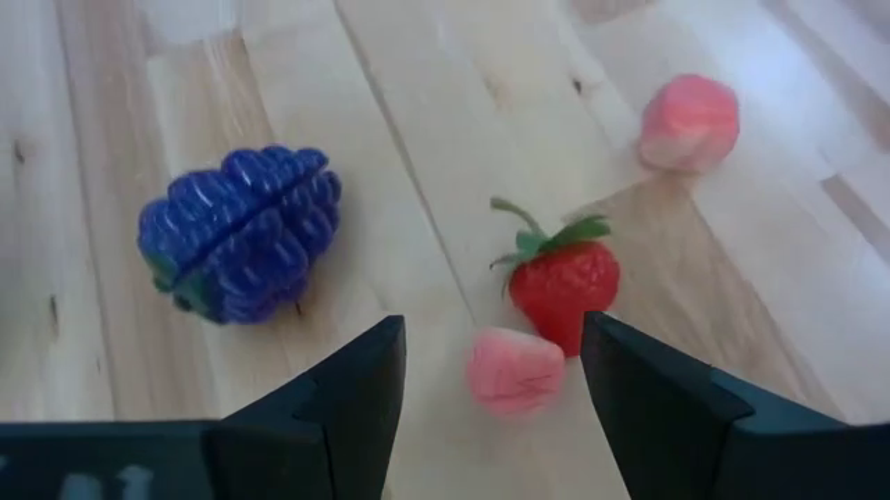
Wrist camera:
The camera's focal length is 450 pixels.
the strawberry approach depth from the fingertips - 1.9 cm
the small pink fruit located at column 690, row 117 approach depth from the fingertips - 5.4 cm
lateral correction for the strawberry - right
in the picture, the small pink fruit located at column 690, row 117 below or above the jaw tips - above
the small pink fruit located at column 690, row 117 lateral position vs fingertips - right: 6.7 cm
